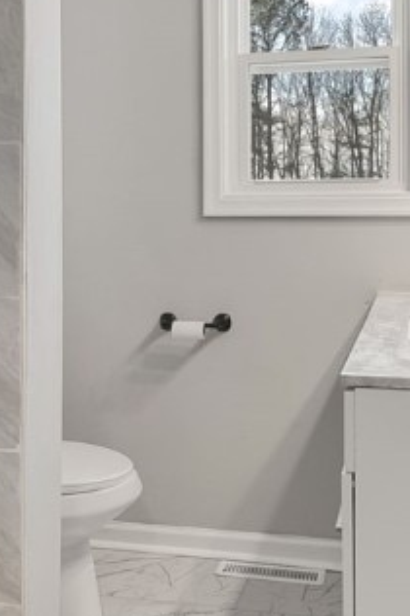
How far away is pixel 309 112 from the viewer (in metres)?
2.64

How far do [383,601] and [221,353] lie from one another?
4.91 ft

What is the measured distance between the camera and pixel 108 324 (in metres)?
2.84

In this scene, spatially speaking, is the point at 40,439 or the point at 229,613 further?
the point at 229,613

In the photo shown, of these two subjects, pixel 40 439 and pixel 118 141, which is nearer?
pixel 40 439

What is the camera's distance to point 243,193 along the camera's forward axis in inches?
105

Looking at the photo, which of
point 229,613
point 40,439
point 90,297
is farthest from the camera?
point 90,297

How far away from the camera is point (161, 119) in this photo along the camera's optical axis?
8.87 ft

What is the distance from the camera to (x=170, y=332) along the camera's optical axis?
274cm

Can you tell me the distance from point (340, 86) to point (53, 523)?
164 centimetres

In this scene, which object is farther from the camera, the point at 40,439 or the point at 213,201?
the point at 213,201

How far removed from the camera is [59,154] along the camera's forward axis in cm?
177

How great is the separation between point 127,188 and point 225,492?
1095 millimetres

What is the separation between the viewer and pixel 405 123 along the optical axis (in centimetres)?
251

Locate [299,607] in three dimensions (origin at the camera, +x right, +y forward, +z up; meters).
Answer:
(0.28, 2.40, -0.86)

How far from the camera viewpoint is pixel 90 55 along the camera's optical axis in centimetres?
276

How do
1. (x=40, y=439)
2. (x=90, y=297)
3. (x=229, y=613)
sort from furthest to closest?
(x=90, y=297) → (x=229, y=613) → (x=40, y=439)

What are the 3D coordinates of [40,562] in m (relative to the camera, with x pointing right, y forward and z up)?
(-0.34, 1.76, -0.53)

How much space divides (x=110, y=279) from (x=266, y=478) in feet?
2.84

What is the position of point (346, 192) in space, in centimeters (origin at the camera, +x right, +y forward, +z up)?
(47, 256, 39)

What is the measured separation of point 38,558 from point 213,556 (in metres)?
1.13

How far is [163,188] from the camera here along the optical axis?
8.96ft

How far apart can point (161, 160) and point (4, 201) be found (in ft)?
3.84
